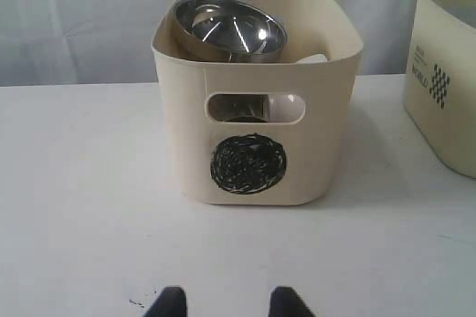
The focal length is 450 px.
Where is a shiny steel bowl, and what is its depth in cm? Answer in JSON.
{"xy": [218, 31], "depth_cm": 47.9}
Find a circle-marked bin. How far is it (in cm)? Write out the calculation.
Pixel: (277, 163)
Edge pixels: (163, 102), (348, 102)
Size in the image = 348 - 163 = 185 px
Physical size ≈ 14.8 cm
Depth = focal length · physical size / size in the image = 450 · 14.8 / 185 = 36.0 cm
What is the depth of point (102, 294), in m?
0.337
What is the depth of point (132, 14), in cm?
67.7
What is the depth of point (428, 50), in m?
0.473
